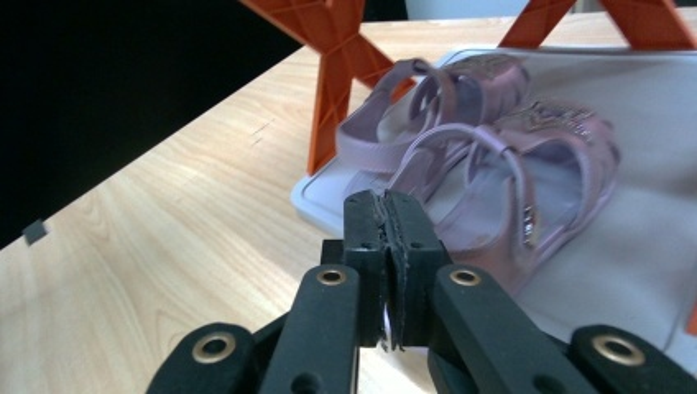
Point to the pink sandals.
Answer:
(493, 155)

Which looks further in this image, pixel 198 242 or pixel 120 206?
pixel 120 206

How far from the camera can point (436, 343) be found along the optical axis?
7.3cm

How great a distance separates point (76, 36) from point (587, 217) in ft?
3.125

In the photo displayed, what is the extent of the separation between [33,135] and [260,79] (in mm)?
547

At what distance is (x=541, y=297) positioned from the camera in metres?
0.163

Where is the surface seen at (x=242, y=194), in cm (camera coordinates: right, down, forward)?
(-9.5, -0.2, 32.1)

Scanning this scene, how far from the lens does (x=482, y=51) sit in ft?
1.157

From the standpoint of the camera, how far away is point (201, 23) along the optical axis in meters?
0.926

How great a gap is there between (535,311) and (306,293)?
0.135 m

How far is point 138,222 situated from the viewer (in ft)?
1.129

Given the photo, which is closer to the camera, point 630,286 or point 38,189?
point 630,286

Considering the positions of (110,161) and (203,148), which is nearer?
(203,148)

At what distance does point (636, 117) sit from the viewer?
225 millimetres

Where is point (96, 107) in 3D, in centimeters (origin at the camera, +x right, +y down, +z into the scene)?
(-56.4, -20.0, 79.5)

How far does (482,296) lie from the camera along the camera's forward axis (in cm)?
6.4

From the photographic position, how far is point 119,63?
80.9cm

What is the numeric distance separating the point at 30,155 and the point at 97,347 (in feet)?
2.320
